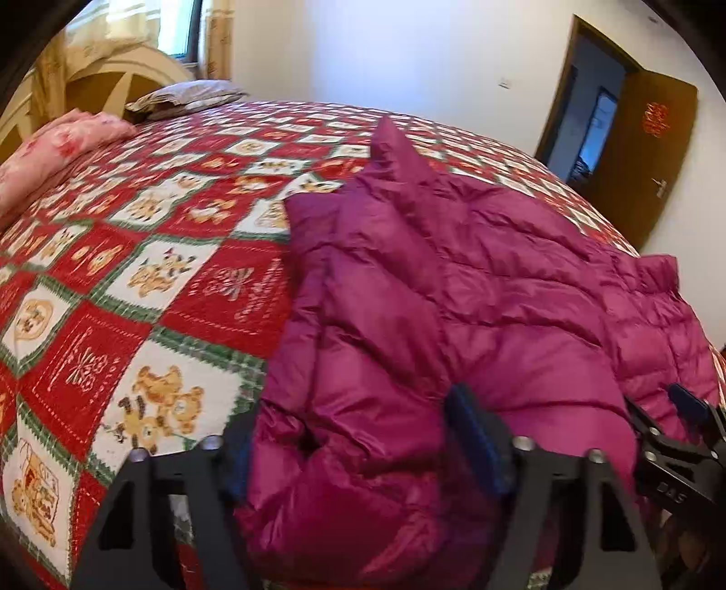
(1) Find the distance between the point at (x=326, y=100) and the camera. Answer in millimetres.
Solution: 1679 millimetres
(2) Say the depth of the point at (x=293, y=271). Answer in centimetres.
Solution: 18.2 centimetres
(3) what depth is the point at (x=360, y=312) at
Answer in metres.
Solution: 0.106 metres
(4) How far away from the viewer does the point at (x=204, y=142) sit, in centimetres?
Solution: 40.8 centimetres
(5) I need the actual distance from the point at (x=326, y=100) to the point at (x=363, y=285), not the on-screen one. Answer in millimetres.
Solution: 2279 millimetres
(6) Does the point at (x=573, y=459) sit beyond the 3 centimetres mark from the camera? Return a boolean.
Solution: true
